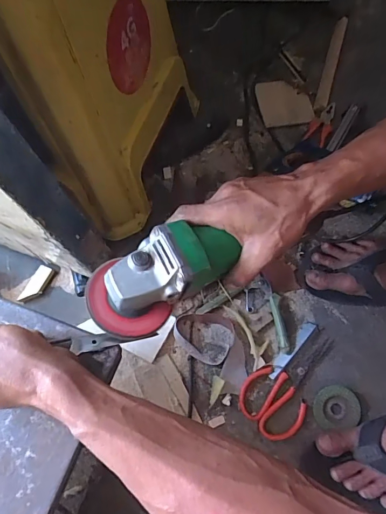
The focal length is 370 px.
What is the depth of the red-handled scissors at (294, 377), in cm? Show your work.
Edges: (248, 419), (332, 340)
Actual size across the view ≈ 17.8 cm
Size in pixels = sqrt((332 - 248)^2 + (419 - 340)^2) = 115 px
Distance = focal length * actual size / size in pixels = 370 * 17.8 / 115 = 57.3 cm
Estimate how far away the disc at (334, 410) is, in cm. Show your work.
Edges: (312, 407), (361, 407)
Actual size across the view ≈ 7.3 cm
Size in pixels = 361 - 312 = 49 px
Distance = focal length * actual size / size in pixels = 370 * 7.3 / 49 = 55.1 cm
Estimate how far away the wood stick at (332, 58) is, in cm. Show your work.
Edges: (343, 17), (319, 111)
Actual size across the view ≈ 21.5 cm
Size in pixels = sqrt((343 - 319)^2 + (111 - 17)^2) = 97 px
Distance = focal length * actual size / size in pixels = 370 * 21.5 / 97 = 82.0 cm
